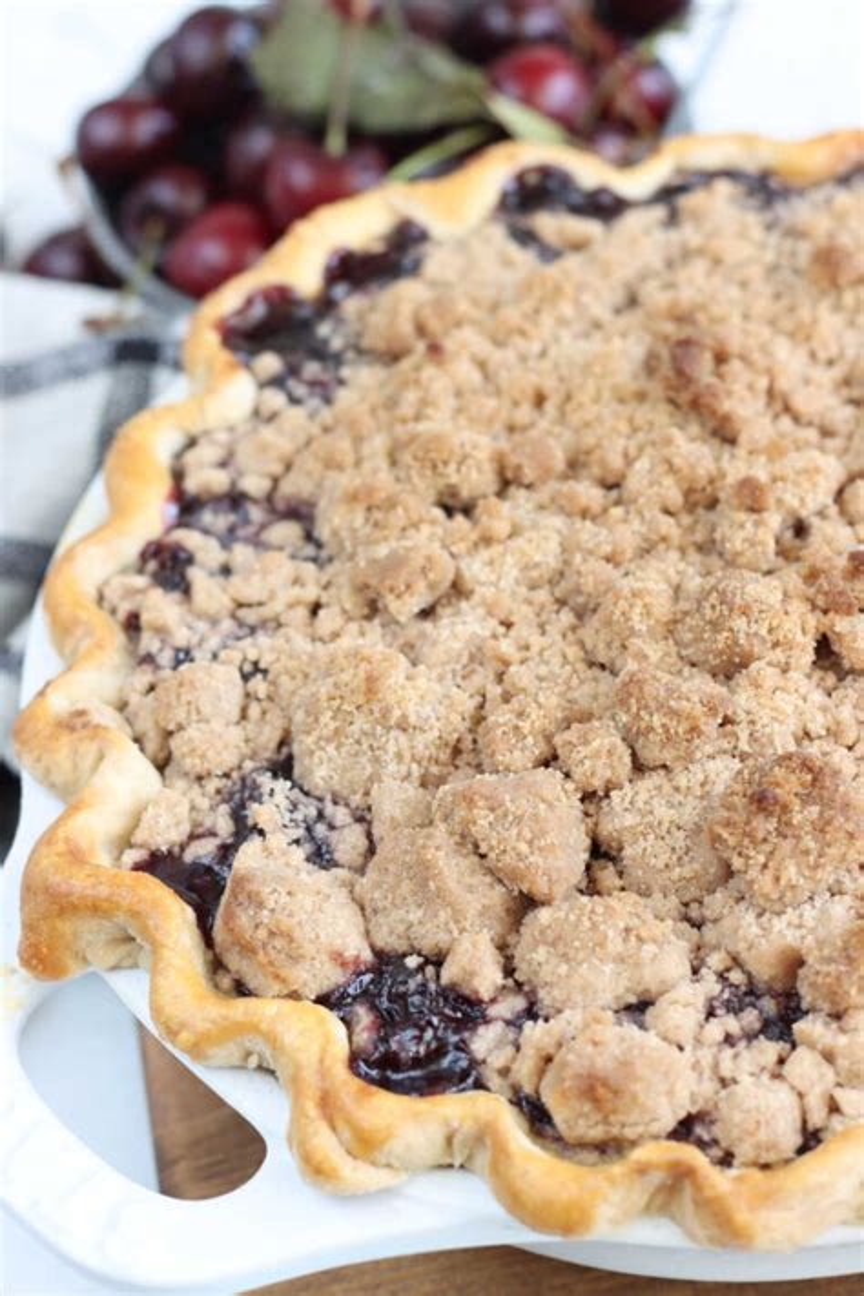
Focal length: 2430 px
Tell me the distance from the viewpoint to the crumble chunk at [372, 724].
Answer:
41 centimeters
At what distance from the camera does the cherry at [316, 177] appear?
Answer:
54 centimeters
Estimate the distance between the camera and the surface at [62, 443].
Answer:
52 centimeters
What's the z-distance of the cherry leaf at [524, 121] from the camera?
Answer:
54 centimeters
